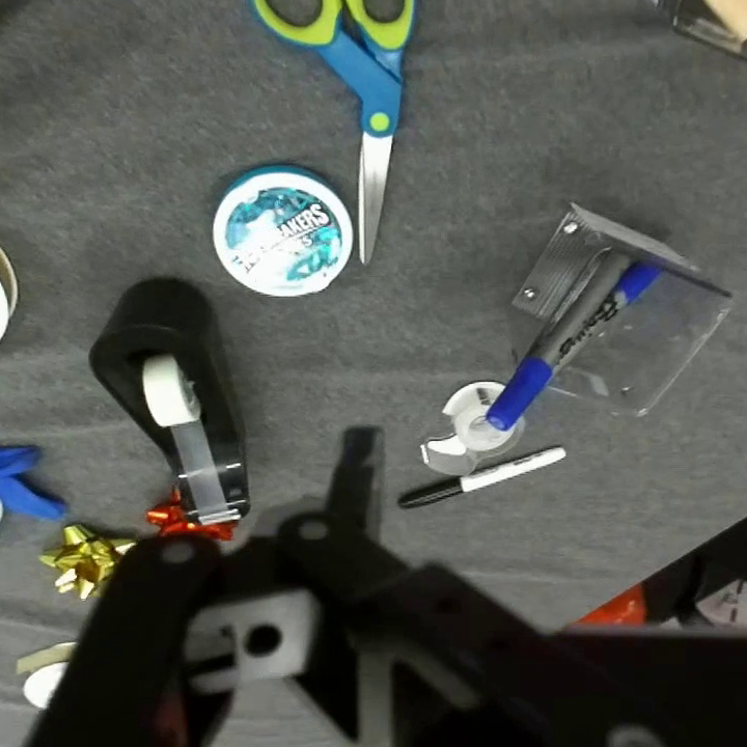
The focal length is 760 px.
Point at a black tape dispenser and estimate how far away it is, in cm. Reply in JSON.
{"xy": [156, 354], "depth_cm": 43.8}
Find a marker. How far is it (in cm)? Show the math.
Location: (433, 494)
Edge pixels: (397, 504), (565, 452)
Span in the image = sqrt((565 - 397)^2 + (504 - 452)^2) = 176 px
Physical span: about 14.1 cm
Distance from the camera = focal length * physical span / span in the image = 760 * 14.1 / 176 = 60.9 cm
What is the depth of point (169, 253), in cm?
44.9
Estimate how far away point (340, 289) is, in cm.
48.4
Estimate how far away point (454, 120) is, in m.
0.431
